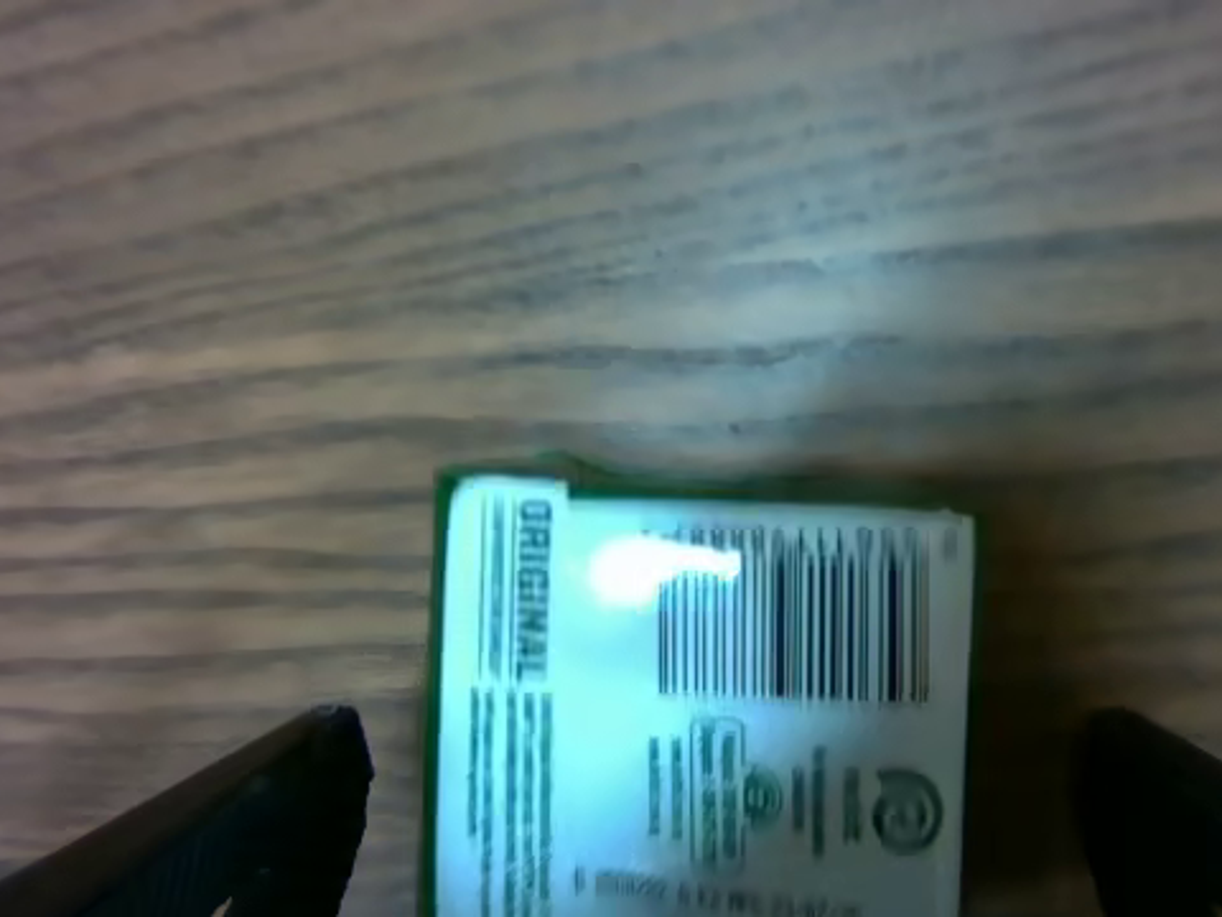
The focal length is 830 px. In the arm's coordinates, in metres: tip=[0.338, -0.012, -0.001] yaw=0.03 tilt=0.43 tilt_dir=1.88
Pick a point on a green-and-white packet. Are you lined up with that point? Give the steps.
Green-and-white packet: pixel (698, 714)
Where the gripper would land: (708, 757)
Offset right in the picture ≈ 0.001 m
Offset up in the picture ≈ 0.011 m
Picture right, in the arm's axes = (cos(yaw), sin(yaw)) = (cos(0.03), sin(0.03)) = (1.000, 0.030)
Picture up, in the arm's axes = (-sin(yaw), cos(yaw)) = (-0.030, 1.000)
Move = offset right * picture right + offset up * picture up = 0.001 * (1.000, 0.030) + 0.011 * (-0.030, 1.000) = (0.001, 0.011) m
Goal = tip + move = (0.338, -0.012) + (0.001, 0.011) = (0.339, -0.001) m
Distance to move = sqrt(0.001^2 + 0.011^2) = 0.011 m
Lined up (within 0.02 m)? 0.011 < 0.02, so yes
